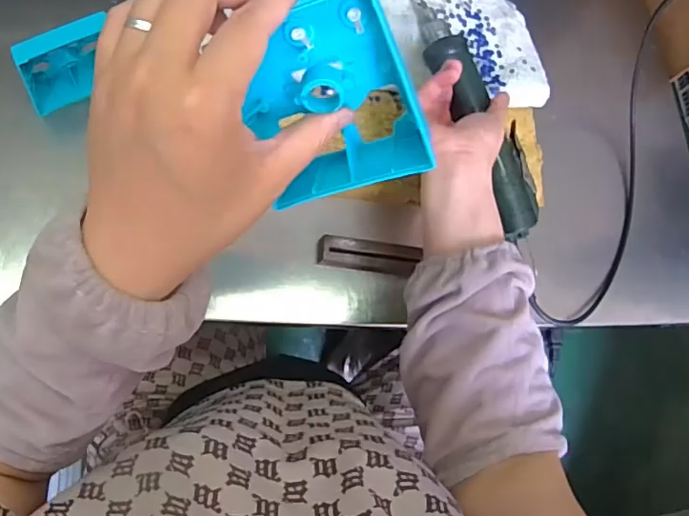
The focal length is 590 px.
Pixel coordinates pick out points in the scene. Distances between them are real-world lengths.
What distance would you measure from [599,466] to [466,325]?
4.147ft

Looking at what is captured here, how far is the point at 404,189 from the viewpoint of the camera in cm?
50.7

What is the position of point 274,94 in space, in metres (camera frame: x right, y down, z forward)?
(-0.032, -0.079, 0.275)

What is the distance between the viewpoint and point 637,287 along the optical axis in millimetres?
572

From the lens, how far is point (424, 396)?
395 millimetres

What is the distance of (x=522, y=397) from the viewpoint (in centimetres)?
36.6

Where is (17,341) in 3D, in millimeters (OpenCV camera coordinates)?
(-152, 41, 243)

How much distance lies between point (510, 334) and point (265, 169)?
0.694 feet

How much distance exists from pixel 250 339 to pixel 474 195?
0.375 m

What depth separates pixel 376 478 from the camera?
11.62 inches

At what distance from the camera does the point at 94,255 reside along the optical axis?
232mm

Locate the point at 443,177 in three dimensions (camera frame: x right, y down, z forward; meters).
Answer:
(0.073, -0.056, 0.416)

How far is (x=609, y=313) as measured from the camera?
0.554 metres

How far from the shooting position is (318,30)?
0.249m

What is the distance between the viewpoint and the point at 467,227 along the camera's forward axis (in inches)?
16.06
